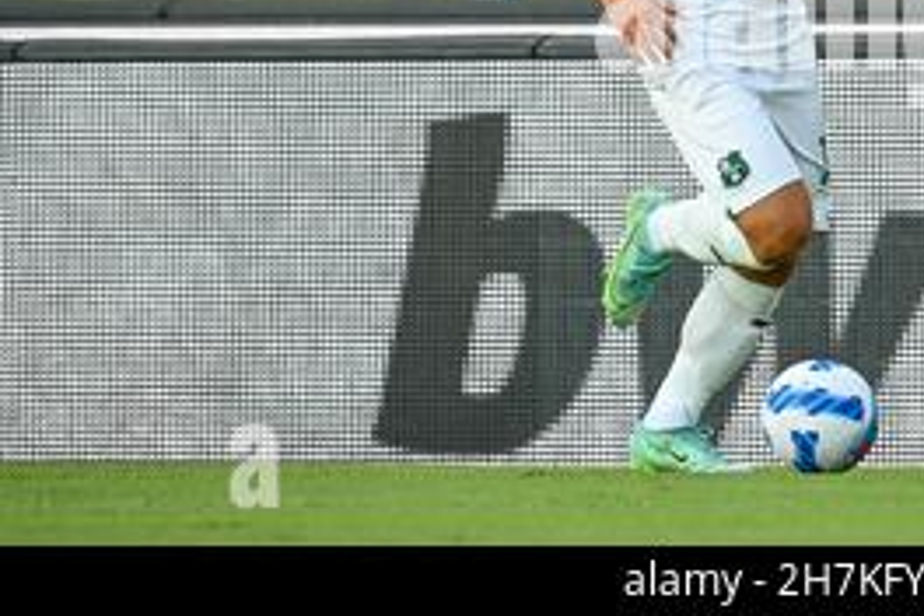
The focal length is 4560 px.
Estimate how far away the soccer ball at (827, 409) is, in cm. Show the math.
Endpoints: (760, 415), (879, 415)
Physical size ≈ 25.6 cm
Size in the image = 879 - 760 = 119 px
Distance = focal length · physical size / size in the image = 4560 · 25.6 / 119 = 981.0 cm
